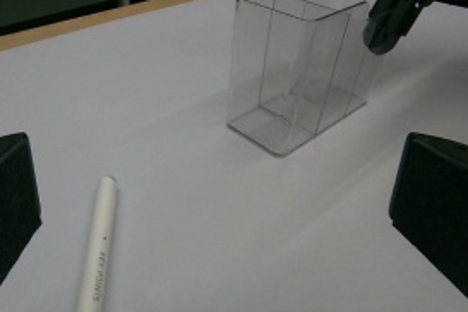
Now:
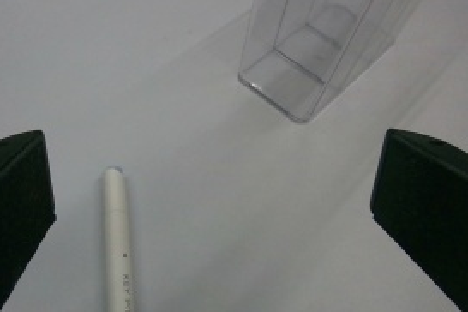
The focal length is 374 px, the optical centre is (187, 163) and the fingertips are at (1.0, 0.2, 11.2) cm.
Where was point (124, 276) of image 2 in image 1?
[101, 254]
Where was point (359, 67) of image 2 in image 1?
[333, 118]
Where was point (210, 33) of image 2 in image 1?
[208, 99]
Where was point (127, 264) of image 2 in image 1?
[106, 245]
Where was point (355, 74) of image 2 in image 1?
[329, 123]
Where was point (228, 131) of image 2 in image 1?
[214, 162]
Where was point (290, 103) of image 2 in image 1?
[271, 143]
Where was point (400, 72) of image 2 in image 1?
[373, 126]
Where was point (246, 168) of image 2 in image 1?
[226, 188]
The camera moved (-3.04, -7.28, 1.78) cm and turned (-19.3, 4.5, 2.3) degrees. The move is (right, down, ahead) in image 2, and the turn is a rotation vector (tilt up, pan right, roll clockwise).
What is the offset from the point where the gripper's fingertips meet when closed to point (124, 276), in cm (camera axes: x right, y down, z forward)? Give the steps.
Match in image 1: (101, 254)
Lens distortion: small
Without the rotation = (101, 254) rotated by (19.3, -4.5, -2.3) degrees = (73, 131)
Disparity in y = 131 - 276 = -145 px
Pixels from centre = 131 - 163 = -32 px
Depth = (focal length · move down - pixels from centre · move ahead) / disparity = (374 · (-7.28) - (-32) · 1.78) / (-145) = (-2722.72 - (-56.96)) / (-145) = -2665.76 / (-145) = 18.4 cm
Right of the camera = (x - centre x) · depth / focal length = (124 - 187) · 18.4 / 374 = -3.1 cm
Down from the camera = (y - centre y) · depth / focal length = (276 - 163) · 18.4 / 374 = 5.6 cm
Offset = (right, down, depth) - fingertips = (-3.1, 5.6, 18.4) - (1.0, 0.2, 11.2) = (-4.1, 5.4, 7.2) cm
Is that point where the fingertips would close? no
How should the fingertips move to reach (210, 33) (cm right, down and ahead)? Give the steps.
Match in image 1: (208, 99)
Lens distortion: small
Without the rotation = (208, 99) rotated by (19.3, -4.5, -2.3) degrees = (173, -45)
Disparity in y = -45 - 33 = -78 px
Pixels from centre = -45 - 163 = -208 px
Depth = (focal length · move down - pixels from centre · move ahead) / disparity = (374 · (-7.28) - (-208) · 1.78) / (-78) = (-2722.72 - (-370.24)) / (-78) = -2352.48 / (-78) = 30.2 cm
Right of the camera = (x - centre x) · depth / focal length = (210 - 187) · 30.2 / 374 = 1.9 cm
Down from the camera = (y - centre y) · depth / focal length = (33 - 163) · 30.2 / 374 = -10.5 cm
Offset = (right, down, depth) - fingertips = (1.9, -10.5, 30.2) - (1.0, 0.2, 11.2) = (0.9, -10.7, 19.0) cm
Is that point where the fingertips would close? no
